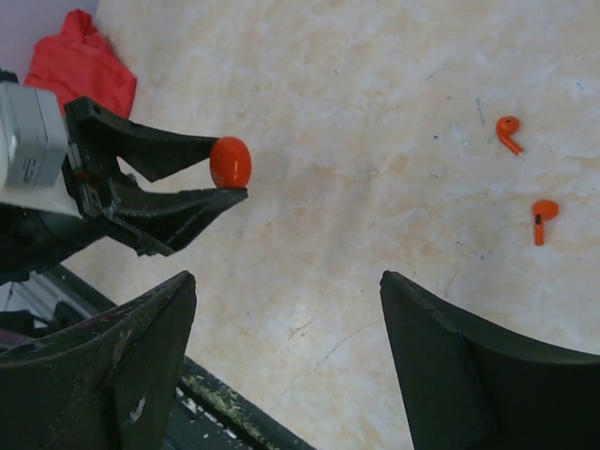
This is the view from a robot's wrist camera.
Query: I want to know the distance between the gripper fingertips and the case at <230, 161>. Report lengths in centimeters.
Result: roughly 17.6 centimeters
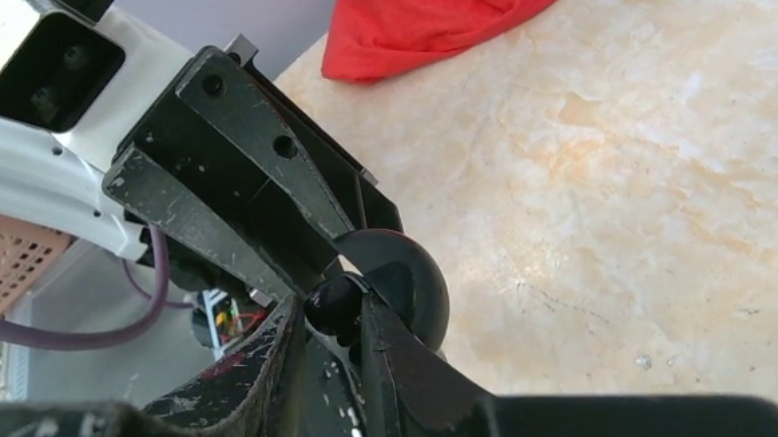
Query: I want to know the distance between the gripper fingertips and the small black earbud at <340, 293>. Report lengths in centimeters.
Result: roughly 0.7 centimeters
